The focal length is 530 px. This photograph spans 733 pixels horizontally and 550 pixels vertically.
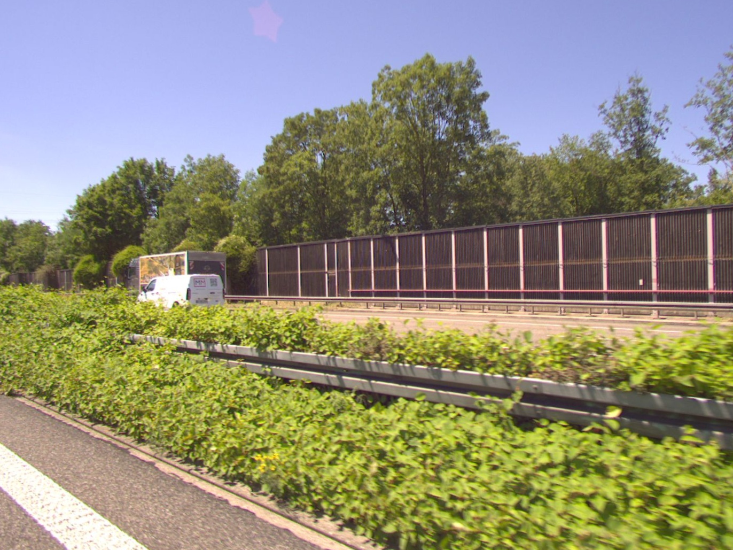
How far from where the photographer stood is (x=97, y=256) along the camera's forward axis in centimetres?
7089

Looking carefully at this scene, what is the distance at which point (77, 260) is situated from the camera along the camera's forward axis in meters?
70.8

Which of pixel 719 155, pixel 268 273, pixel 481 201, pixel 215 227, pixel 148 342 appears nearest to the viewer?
pixel 148 342

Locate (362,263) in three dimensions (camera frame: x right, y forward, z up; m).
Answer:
(-0.22, 33.06, 0.68)

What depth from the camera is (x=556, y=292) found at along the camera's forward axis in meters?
24.0

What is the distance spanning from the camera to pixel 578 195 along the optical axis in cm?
7447

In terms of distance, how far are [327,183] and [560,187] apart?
2863 cm

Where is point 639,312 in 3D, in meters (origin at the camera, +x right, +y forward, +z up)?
(11.33, 21.54, -1.52)

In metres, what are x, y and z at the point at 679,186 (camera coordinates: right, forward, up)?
(15.11, 25.05, 4.18)

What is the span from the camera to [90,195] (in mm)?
65985

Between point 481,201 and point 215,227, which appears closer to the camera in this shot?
point 481,201

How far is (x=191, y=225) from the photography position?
2030 inches

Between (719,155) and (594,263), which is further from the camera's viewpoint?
(719,155)

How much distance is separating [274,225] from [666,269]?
93.7 ft

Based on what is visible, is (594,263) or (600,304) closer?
(600,304)

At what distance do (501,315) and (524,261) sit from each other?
278 centimetres

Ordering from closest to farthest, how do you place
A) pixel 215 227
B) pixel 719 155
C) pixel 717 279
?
pixel 717 279, pixel 719 155, pixel 215 227

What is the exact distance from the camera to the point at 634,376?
3413mm

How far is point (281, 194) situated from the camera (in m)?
42.9

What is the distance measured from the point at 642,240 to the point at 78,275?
63353 mm

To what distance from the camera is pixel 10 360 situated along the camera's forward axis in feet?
30.5

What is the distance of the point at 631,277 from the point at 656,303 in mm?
2177

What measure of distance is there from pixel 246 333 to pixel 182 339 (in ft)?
5.53
